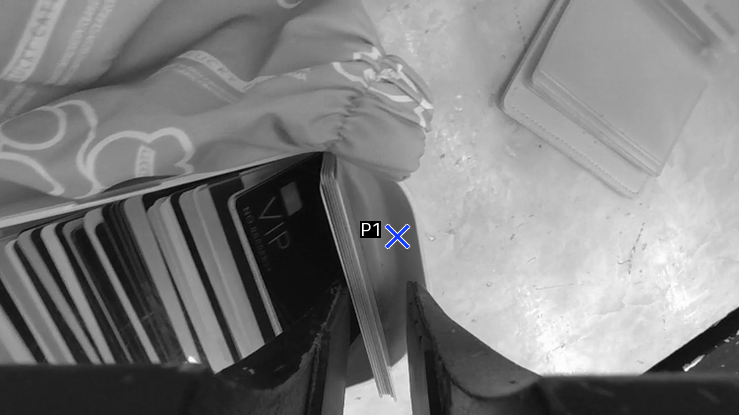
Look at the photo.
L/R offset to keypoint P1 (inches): 0.3 to the right
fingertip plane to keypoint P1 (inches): 1.2
